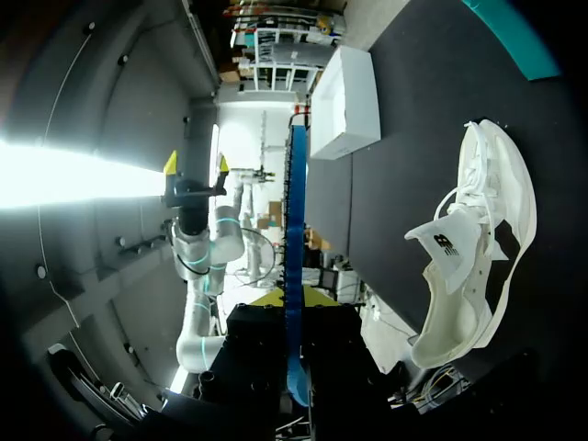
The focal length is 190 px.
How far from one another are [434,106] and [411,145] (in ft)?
0.330

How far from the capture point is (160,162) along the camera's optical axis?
10.123 feet

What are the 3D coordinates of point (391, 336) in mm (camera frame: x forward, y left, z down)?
(1329, -853, 1064)

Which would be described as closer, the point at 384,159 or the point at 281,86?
the point at 384,159

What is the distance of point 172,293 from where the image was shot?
11.338 feet

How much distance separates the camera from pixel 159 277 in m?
3.030

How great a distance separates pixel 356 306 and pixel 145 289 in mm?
3361

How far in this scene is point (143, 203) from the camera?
263.6 cm

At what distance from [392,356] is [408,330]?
0.379 meters

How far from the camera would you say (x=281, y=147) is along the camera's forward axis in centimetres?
398.3

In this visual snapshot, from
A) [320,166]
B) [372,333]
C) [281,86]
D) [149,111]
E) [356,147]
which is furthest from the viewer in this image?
[281,86]

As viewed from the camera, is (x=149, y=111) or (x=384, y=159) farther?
(x=149, y=111)

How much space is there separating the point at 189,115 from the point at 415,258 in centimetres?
554.6

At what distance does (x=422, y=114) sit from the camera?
27.0cm

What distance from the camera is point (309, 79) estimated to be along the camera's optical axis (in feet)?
13.574

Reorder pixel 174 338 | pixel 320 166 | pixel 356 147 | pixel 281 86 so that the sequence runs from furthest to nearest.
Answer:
pixel 281 86, pixel 174 338, pixel 320 166, pixel 356 147

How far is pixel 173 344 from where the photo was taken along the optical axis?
297.8 cm

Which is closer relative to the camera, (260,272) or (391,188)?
(391,188)

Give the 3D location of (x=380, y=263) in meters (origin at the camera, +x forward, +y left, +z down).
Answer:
(0.441, -0.211, 0.115)

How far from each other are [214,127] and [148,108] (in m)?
2.176

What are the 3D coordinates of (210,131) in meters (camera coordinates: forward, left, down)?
(4.337, 2.177, -2.183)

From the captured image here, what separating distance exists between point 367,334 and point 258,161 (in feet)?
14.241

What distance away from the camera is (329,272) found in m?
1.970
